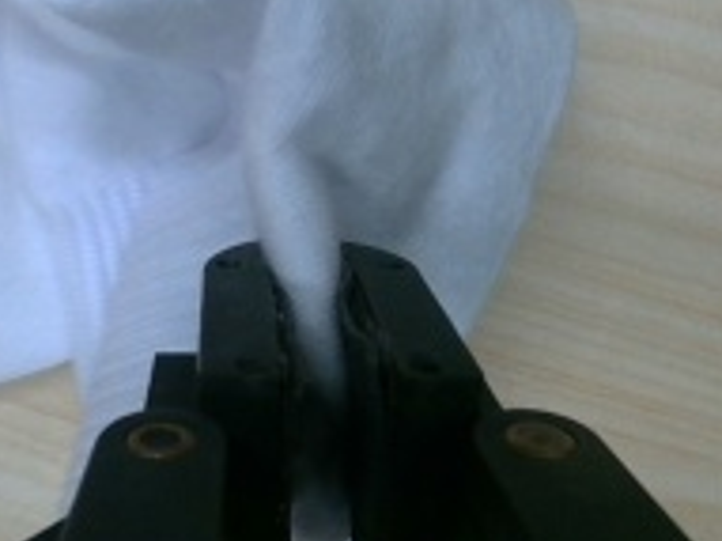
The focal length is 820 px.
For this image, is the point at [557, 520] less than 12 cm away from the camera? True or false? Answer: True
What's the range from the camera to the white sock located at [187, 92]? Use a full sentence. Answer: From where the picture was taken, the white sock located at [187, 92] is about 11.1 cm away.
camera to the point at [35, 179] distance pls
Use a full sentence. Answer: The z-distance from the camera to the point at [35, 179] is 11.8 cm.
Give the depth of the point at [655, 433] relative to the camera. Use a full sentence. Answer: From where the picture was taken, the point at [655, 433] is about 15.6 cm away.
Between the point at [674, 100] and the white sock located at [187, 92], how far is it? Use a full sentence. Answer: A straight line from the white sock located at [187, 92] to the point at [674, 100] would be 8.9 cm long.
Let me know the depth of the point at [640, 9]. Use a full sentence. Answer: Along the camera's viewing axis, the point at [640, 9] is 15.1 cm out.
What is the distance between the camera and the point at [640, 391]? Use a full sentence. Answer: From where the picture was taken, the point at [640, 391] is about 15.5 cm away.
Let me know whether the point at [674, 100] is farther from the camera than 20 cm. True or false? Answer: False
